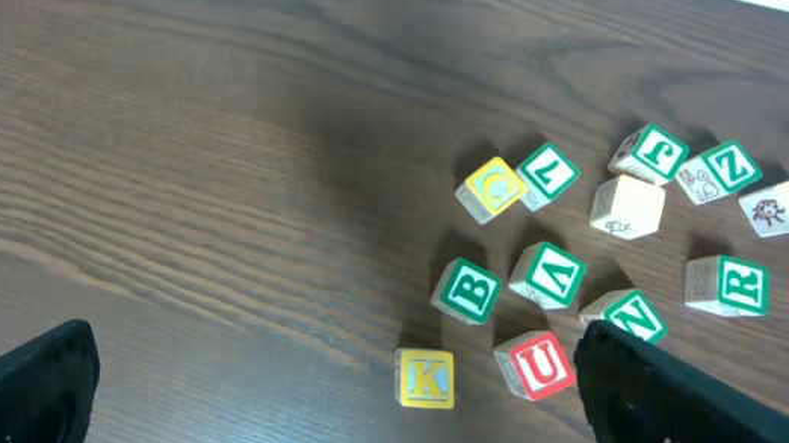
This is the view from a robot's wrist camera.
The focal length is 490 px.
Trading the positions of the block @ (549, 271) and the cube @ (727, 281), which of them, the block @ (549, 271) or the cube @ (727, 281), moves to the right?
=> The block
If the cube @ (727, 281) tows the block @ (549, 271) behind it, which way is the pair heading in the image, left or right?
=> Right
